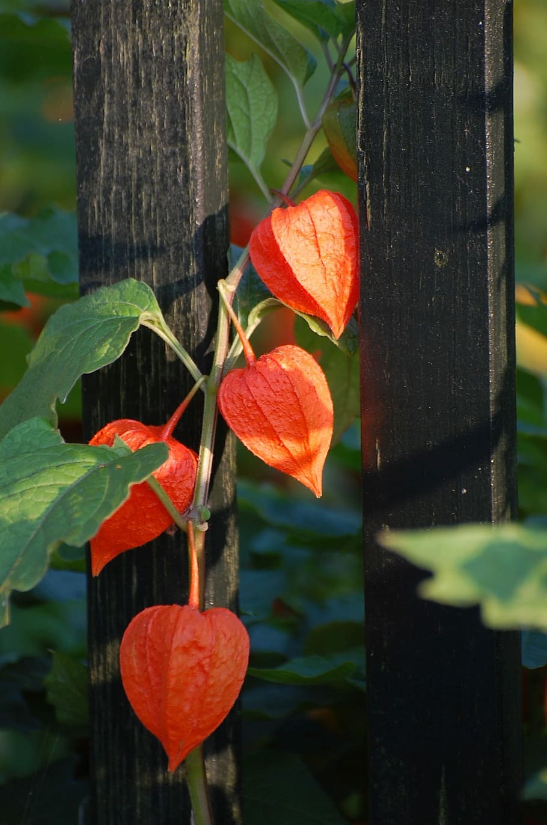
What would you say the width of the reddish stem at (193, 569) is?

3 mm

Jaw opening for the heart-shaped orange husk at (183, 672)?

37 mm

From the image, estimate how long the reddish stem at (193, 569) really is.

27 mm

Which has the lower depth value, the green leaf at (334, 375) or the heart-shaped orange husk at (183, 672)?

the heart-shaped orange husk

Estimate how far from the lens the reddish stem at (193, 569) is.

422 mm

Could you estimate how far the background leaf at (249, 109) is from the camera?

503 mm

